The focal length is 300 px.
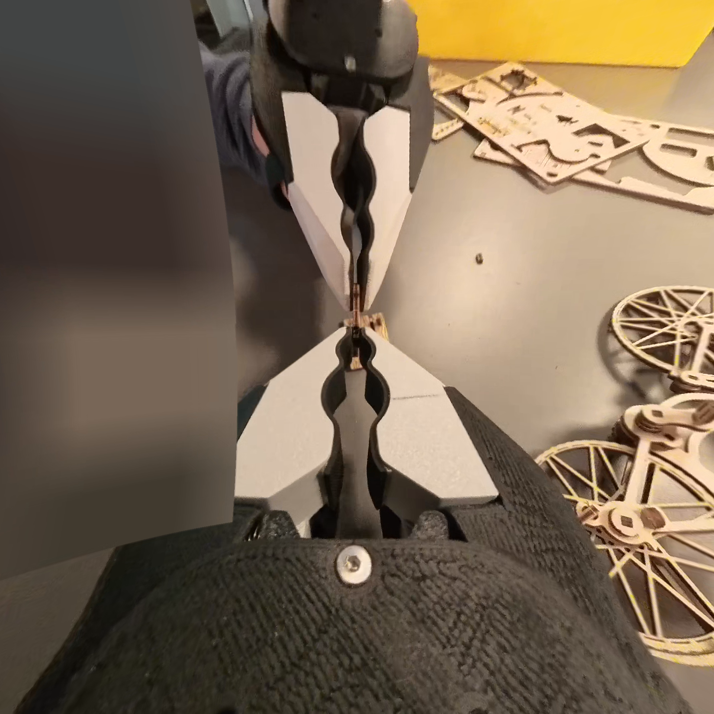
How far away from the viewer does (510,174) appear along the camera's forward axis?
9.27 inches

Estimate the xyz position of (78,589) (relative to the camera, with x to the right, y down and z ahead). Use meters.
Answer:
(-0.131, 0.109, 0.141)

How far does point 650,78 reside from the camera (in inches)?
10.60

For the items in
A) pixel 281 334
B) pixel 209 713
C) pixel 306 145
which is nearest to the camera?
pixel 209 713

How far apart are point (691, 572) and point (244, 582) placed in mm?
173

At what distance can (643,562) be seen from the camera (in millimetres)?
104

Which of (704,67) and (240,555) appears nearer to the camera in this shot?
(240,555)

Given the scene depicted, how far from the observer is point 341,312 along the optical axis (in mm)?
195

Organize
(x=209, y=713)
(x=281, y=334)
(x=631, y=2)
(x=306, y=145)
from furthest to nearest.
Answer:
(x=631, y=2), (x=281, y=334), (x=306, y=145), (x=209, y=713)

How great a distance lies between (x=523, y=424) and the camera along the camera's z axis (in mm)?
151

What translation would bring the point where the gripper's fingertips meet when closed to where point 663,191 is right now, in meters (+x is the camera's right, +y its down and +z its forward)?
(0.208, -0.098, 0.049)

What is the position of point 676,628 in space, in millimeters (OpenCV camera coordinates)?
(119, 101, 111)

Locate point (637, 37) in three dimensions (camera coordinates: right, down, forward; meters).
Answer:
(0.247, -0.281, 0.264)

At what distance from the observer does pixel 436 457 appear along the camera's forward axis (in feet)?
0.240

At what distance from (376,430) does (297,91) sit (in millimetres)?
159

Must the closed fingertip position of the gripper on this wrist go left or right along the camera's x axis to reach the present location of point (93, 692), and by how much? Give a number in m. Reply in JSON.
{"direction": "left", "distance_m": 0.033}

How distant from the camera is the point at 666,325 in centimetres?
15.7

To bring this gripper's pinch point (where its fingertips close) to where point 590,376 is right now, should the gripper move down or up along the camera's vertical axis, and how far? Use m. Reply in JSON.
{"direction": "down", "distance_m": 0.024}

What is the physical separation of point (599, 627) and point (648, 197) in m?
0.272

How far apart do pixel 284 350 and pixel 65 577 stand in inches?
5.95

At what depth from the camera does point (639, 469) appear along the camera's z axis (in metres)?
0.116

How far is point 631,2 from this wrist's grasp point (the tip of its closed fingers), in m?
0.375

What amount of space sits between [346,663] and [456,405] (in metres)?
0.064

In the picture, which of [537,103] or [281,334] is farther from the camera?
[537,103]

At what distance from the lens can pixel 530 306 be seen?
7.11 inches

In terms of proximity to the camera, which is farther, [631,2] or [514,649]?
[631,2]

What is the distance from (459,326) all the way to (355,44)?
14.9cm
